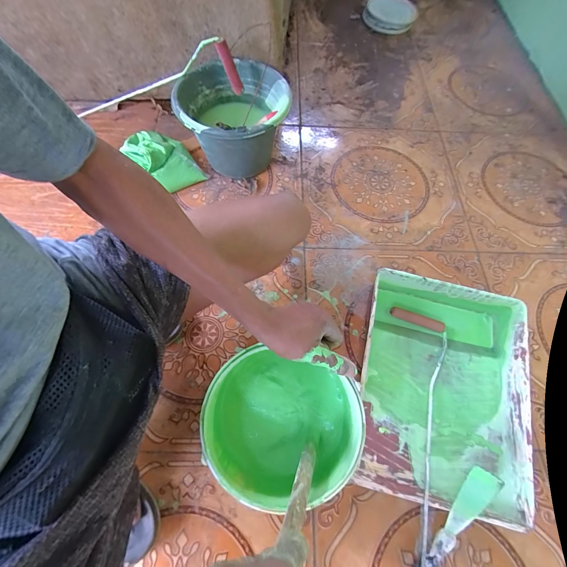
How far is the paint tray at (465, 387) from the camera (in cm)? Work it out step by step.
Opposite edges: (446, 282), (446, 511)
Physical size ~ 40.0 cm
Size in pixels = 511 - 282 = 229 px
Focal length ~ 290 px
Depth = focal length * physical size / size in pixels = 290 * 40.0 / 229 = 50.7 cm
